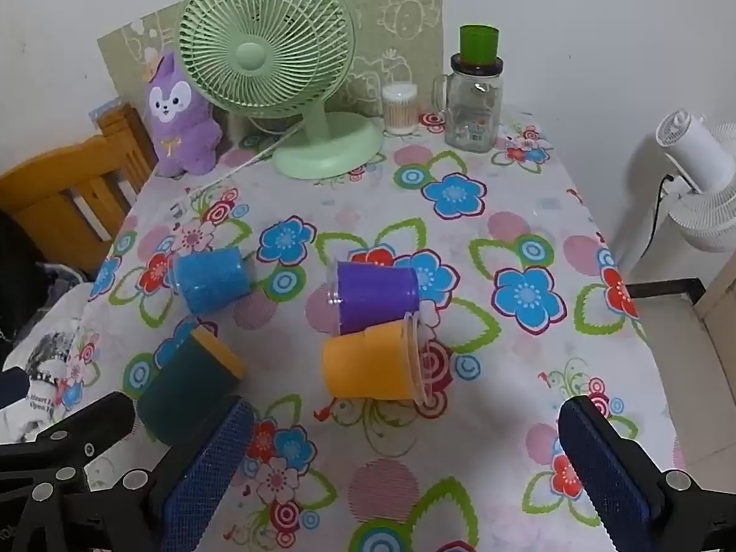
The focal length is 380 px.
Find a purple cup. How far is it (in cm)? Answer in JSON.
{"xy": [369, 295], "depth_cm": 33.1}
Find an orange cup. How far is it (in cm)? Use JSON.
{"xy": [372, 364], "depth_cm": 29.6}
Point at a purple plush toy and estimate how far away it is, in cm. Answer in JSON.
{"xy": [184, 133], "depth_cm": 50.9}
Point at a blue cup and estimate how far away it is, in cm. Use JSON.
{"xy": [208, 280], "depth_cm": 36.3}
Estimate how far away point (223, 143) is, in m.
0.630
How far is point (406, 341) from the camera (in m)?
0.294
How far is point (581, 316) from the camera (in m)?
0.379
